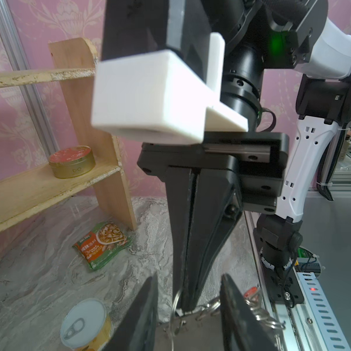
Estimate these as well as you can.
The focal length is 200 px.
Please tell me the depth of the pull-tab can at (87,325) as seen from the camera. I need it in mm. 362 millimetres.
Which one is farther, camera-wise: pixel (48,80) or the green-orange packet at (102,245)? The green-orange packet at (102,245).
How far from the green-orange packet at (102,245) is the pull-tab can at (87,325) (mm)? 220 millimetres.
